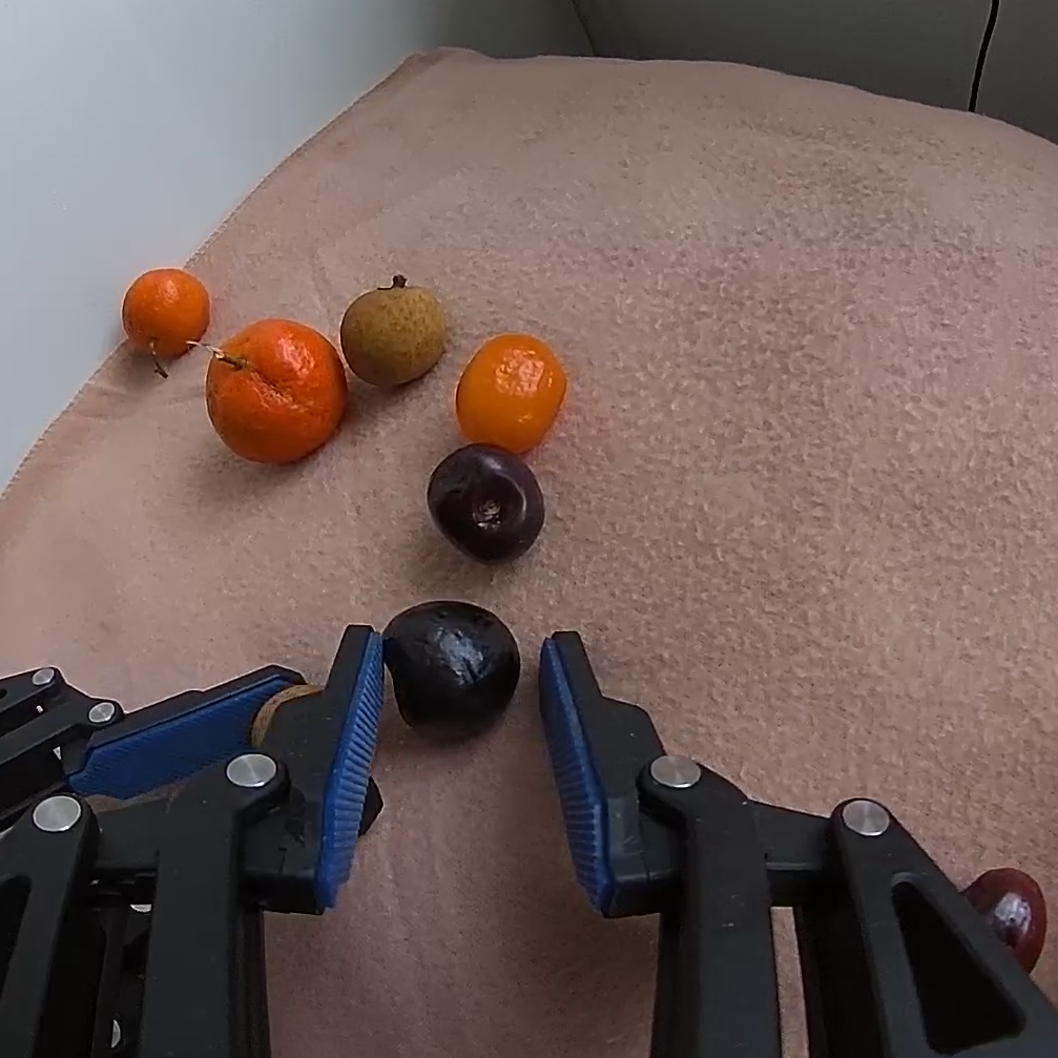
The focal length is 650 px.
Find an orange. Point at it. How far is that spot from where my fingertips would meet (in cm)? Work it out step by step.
Where the fingertips would meet: pixel (459, 664), depth ≈ 12.9 cm
Orange: pixel (277, 378), depth ≈ 16.6 cm
Forward = object depth - fingertip depth = 16.6 - 12.9 = 3.7 cm
Right of the fingertips ≈ -4.8 cm
Down from the fingertips ≈ -6.5 cm
Straight-line distance = √(forward² + right² + down²) = √(3.7² + (-4.8)² + (-6.5)²) = 8.9 cm
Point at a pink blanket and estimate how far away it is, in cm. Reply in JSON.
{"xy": [913, 469], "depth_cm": 10.4}
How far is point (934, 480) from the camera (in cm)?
10.1
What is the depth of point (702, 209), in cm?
15.9
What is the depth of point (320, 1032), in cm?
9.7
